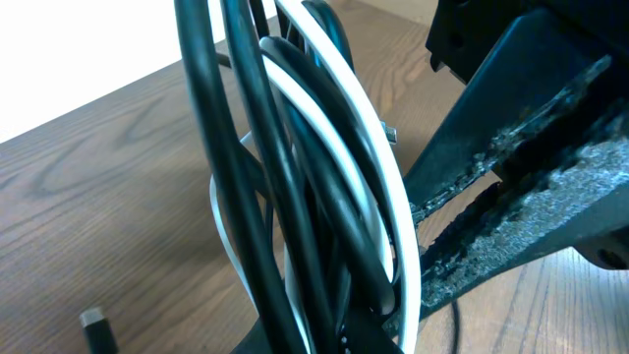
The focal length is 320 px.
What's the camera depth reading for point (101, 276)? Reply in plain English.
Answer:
The depth at point (101, 276) is 30.1 cm.
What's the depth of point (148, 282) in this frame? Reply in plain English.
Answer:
Point (148, 282) is at a depth of 30.3 cm.
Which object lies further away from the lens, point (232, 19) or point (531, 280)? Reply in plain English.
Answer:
Of point (232, 19) and point (531, 280), the one with the larger depth is point (531, 280).
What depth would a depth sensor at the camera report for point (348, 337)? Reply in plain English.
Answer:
Point (348, 337) sits 6.0 cm from the camera.
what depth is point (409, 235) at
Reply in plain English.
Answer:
Point (409, 235) sits 7.0 cm from the camera.
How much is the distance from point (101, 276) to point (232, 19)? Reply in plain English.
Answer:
A string stretched from point (101, 276) to point (232, 19) would measure 33.1 cm.
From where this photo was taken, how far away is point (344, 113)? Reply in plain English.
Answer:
In camera coordinates, point (344, 113) has a depth of 7.1 cm.
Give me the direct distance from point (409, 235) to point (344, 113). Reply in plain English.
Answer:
The actual distance between point (409, 235) and point (344, 113) is close to 3.0 cm.
